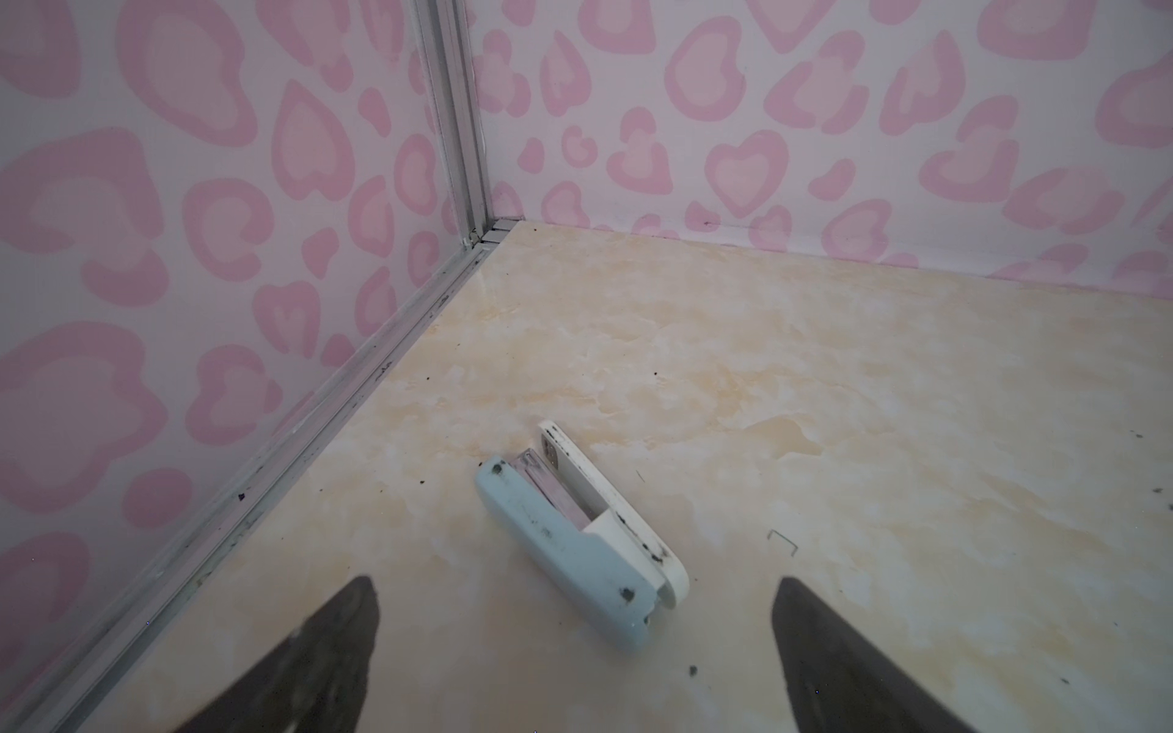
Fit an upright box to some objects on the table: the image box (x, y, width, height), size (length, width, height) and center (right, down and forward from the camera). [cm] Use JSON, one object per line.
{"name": "light blue stapler", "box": [476, 421, 213, 230], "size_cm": [9.6, 4.7, 3.0], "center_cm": [-0.5, 7.5, 19.0]}

